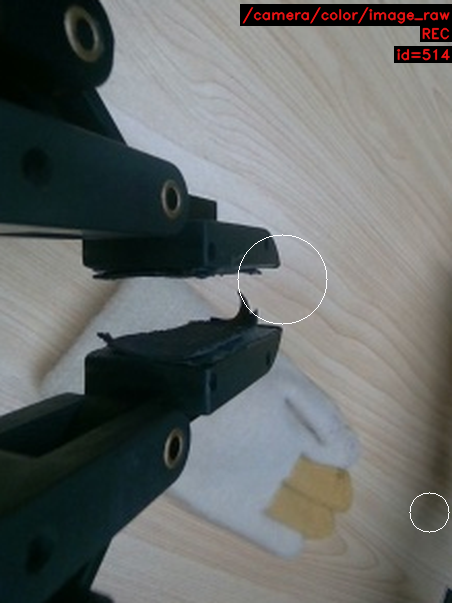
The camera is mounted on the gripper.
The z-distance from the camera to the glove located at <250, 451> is 223 mm.
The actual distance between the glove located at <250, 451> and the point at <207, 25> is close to 208 mm.
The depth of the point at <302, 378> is 241 mm.
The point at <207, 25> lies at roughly 209 mm from the camera.
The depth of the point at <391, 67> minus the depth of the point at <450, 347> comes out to -66 mm.
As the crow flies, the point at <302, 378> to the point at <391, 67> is 210 mm.
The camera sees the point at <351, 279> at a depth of 280 mm.
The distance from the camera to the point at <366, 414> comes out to 301 mm.
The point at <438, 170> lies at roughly 318 mm from the camera.
